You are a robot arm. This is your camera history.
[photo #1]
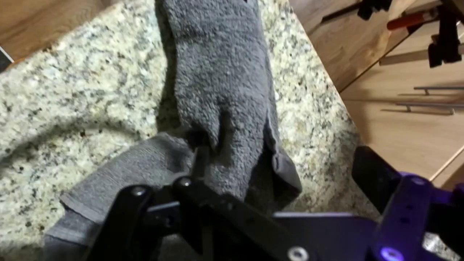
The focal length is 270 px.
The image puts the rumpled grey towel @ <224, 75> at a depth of 0.20 meters.
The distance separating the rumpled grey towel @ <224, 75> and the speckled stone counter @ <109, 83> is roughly 0.13 meters.
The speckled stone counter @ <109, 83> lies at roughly 0.26 meters from the camera.
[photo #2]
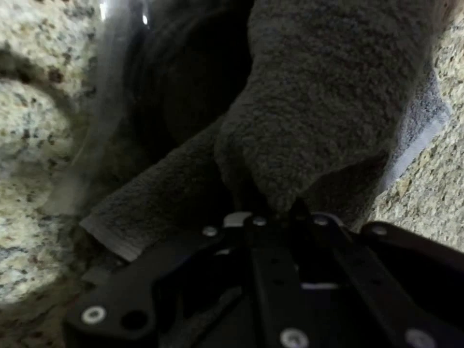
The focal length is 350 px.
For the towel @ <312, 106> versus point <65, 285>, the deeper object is point <65, 285>.
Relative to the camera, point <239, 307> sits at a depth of 0.09 meters.
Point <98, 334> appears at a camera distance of 0.08 meters.
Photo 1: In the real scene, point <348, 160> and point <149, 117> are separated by 0.27 meters, point to point.
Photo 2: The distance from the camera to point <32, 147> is 0.19 meters.
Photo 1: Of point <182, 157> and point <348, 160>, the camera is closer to point <182, 157>.
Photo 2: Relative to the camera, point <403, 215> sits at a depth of 0.41 meters.
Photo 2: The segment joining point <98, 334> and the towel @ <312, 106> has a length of 0.11 meters.
